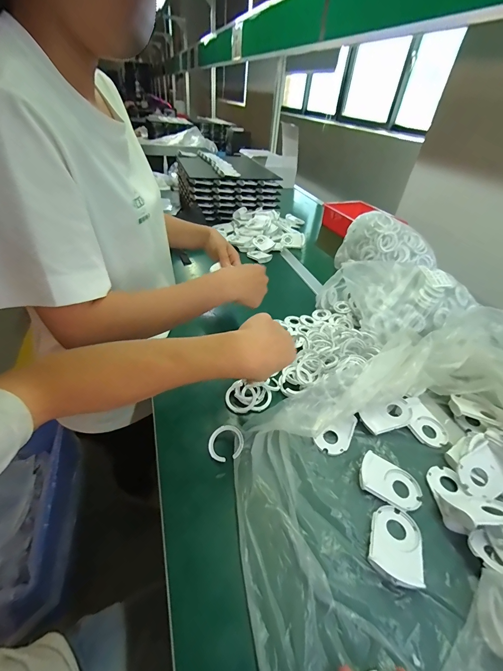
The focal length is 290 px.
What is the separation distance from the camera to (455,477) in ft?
1.383

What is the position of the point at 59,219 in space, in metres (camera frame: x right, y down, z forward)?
(-0.219, -0.132, 0.335)

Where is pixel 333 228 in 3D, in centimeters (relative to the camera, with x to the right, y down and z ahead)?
(35.8, -46.3, 127.6)

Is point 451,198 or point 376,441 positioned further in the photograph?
point 451,198

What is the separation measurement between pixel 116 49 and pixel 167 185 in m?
1.329

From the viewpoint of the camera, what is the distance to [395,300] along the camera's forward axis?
63.6 centimetres

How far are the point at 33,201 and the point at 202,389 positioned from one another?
1.155ft

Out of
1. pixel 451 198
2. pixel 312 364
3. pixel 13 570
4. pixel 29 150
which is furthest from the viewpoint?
pixel 451 198

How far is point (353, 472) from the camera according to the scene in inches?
16.71

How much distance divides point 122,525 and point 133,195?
1027 millimetres

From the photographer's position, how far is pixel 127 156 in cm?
48.1

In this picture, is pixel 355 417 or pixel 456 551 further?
pixel 355 417

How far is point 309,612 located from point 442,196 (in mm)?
1868

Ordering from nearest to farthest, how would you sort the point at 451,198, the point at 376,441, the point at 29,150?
1. the point at 29,150
2. the point at 376,441
3. the point at 451,198

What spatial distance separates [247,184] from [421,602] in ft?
4.189

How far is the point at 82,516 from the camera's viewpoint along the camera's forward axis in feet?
3.175

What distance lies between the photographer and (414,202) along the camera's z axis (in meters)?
1.617

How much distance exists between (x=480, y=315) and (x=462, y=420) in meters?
0.215

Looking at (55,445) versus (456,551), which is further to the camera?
(55,445)

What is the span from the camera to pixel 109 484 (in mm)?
1029

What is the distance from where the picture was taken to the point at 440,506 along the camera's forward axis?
1.269ft

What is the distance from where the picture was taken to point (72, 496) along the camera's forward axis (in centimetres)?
98.4

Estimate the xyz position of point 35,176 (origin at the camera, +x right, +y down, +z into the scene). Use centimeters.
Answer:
(-22.6, -16.7, 30.8)
